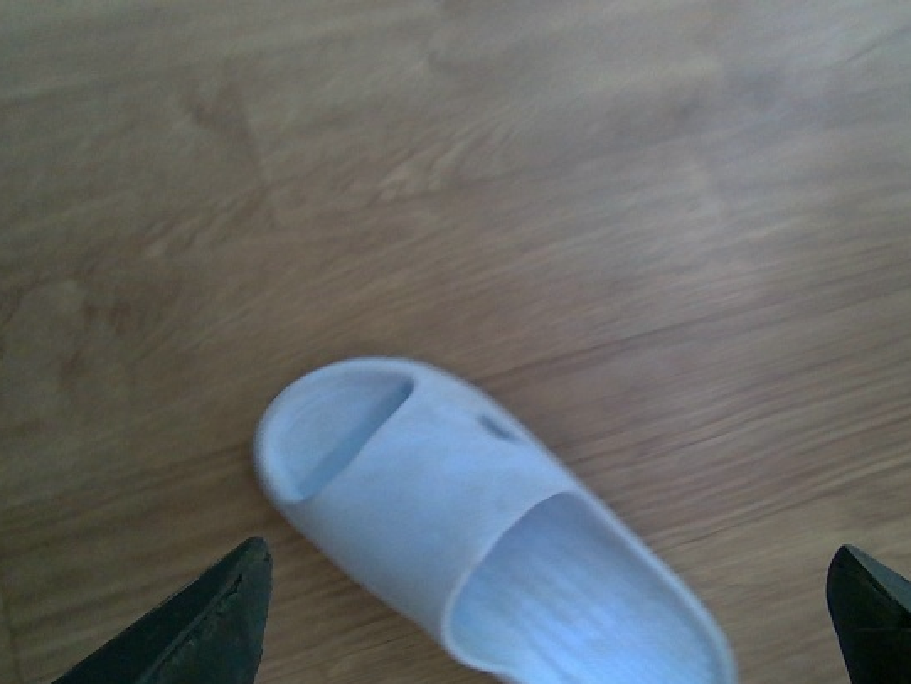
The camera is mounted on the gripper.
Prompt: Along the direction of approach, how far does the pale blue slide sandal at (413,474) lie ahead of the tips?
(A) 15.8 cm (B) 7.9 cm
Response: A

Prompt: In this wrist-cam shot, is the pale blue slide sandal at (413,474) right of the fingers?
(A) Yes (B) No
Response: B

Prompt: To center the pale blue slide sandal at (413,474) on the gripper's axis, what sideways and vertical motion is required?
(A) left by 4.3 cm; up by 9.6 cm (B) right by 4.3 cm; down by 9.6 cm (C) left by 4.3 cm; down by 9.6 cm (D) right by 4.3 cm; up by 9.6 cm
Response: C

